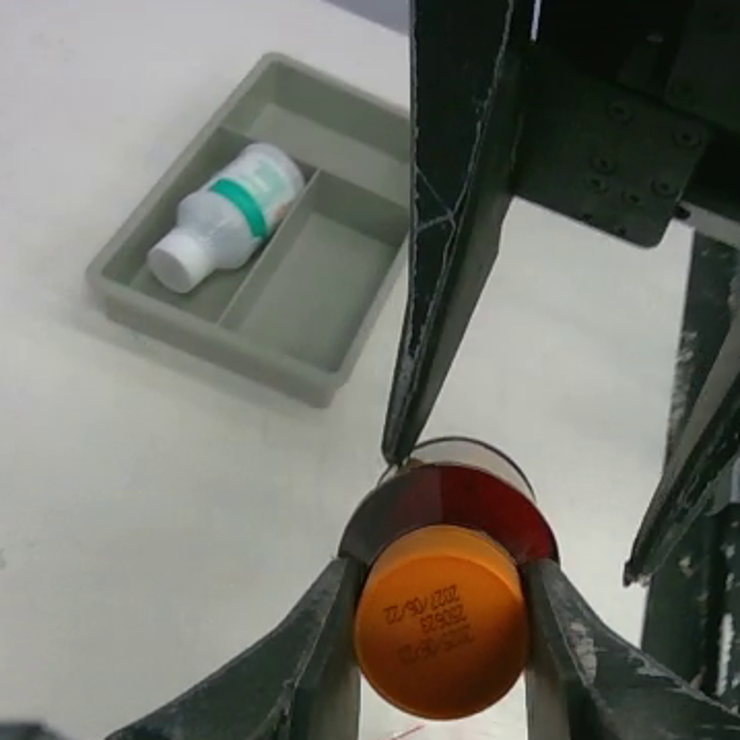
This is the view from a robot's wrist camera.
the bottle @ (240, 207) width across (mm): 42
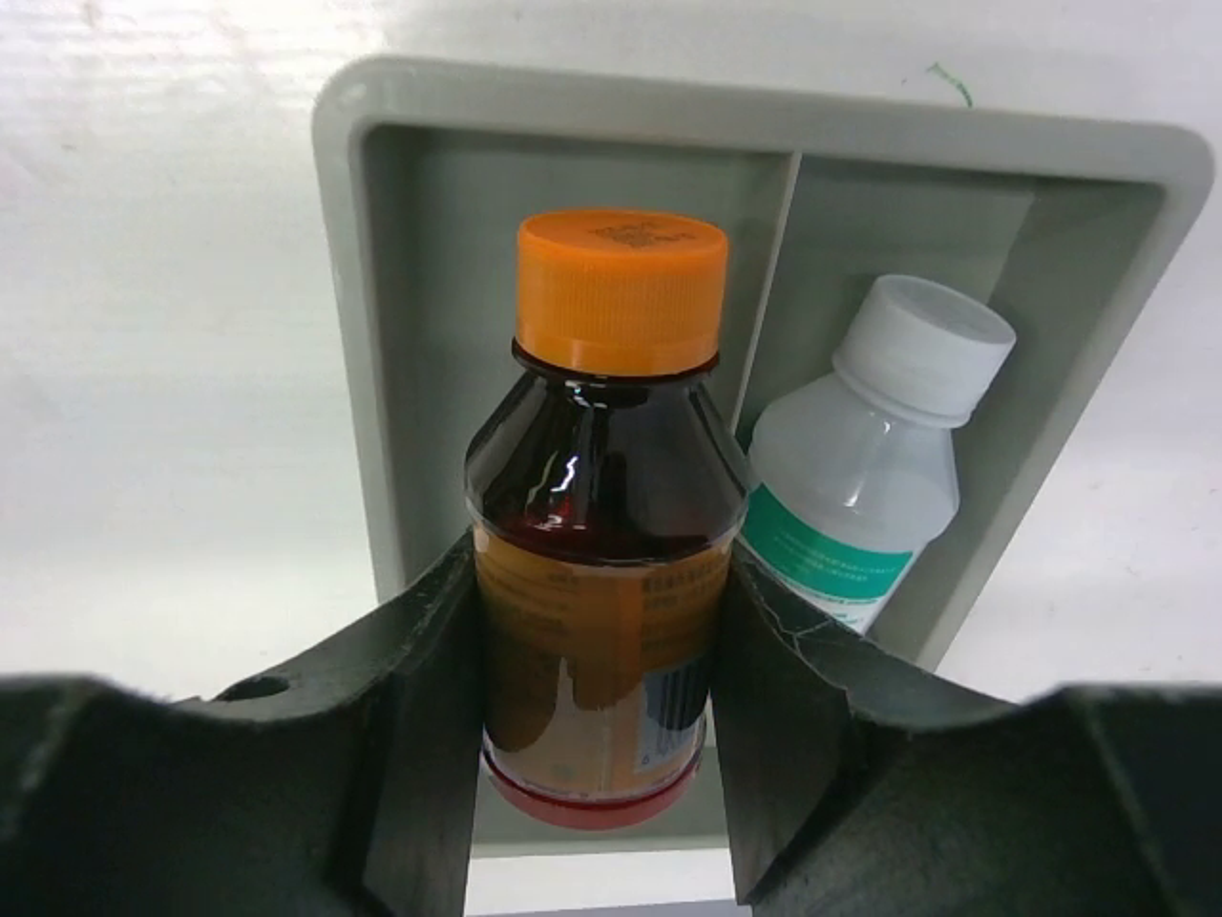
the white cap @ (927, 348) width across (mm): 27
